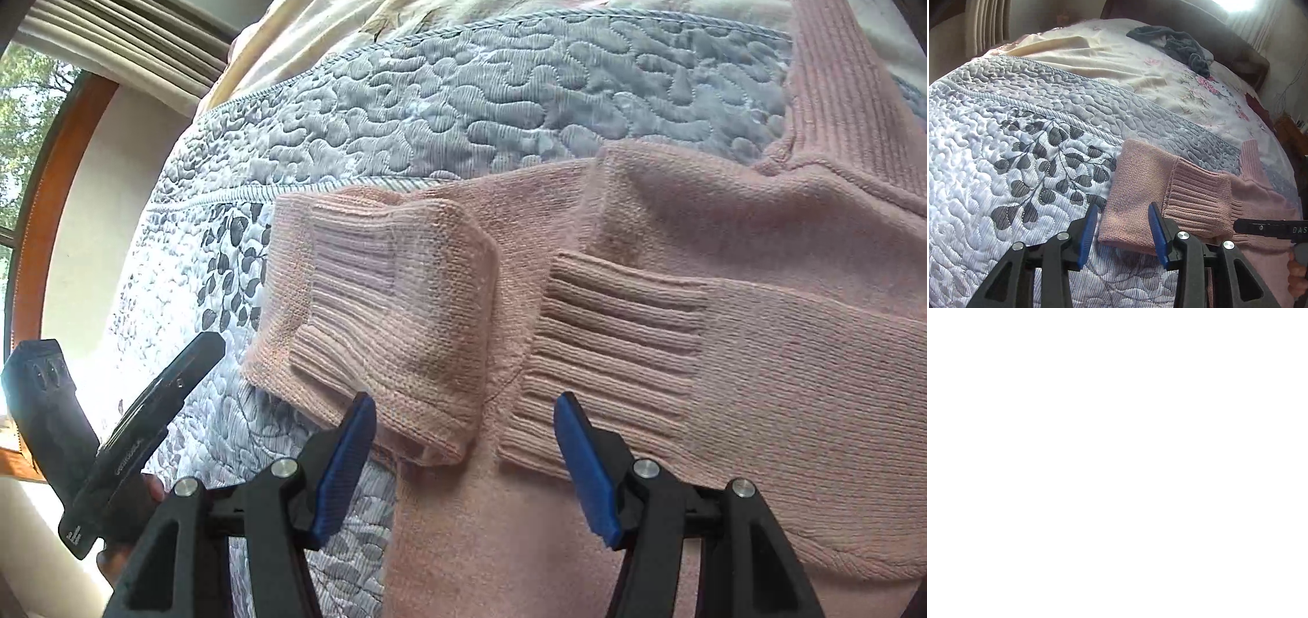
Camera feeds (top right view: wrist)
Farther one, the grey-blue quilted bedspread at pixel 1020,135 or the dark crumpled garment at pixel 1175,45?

The dark crumpled garment

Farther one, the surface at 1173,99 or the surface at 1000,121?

The surface at 1173,99

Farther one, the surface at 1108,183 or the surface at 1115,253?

The surface at 1108,183

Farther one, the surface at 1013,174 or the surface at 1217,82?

The surface at 1217,82

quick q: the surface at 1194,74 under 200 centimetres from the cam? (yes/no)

Yes

